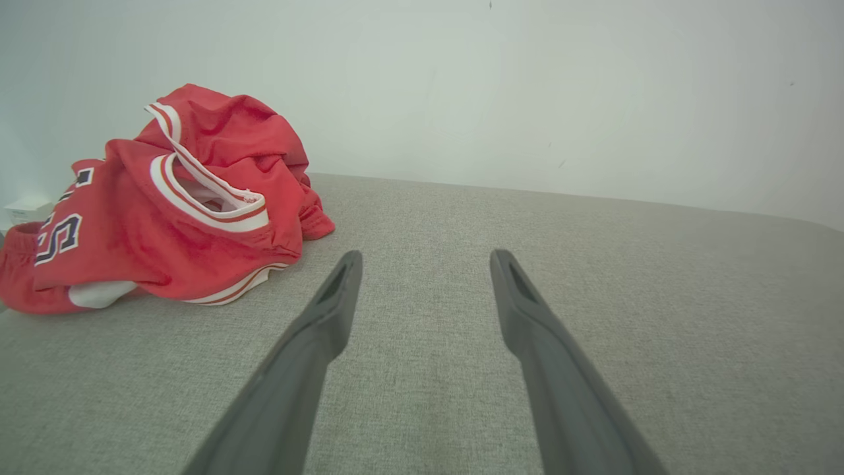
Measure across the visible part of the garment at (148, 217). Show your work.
Physical span ~ 13.3 cm
Opposite edges: (105, 147), (202, 303)
Span in pixels = sqrt((202 - 105)**2 + (303 - 147)**2) = 184 px
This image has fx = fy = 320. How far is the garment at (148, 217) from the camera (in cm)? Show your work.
Distance = focal length * physical span / span in pixels = 320 * 13.3 / 184 = 23.1 cm
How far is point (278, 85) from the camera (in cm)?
56.9
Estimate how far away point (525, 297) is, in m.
0.087
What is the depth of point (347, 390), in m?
0.194
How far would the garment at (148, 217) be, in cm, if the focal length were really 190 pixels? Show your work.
Distance = focal length * physical span / span in pixels = 190 * 13.3 / 184 = 13.7 cm
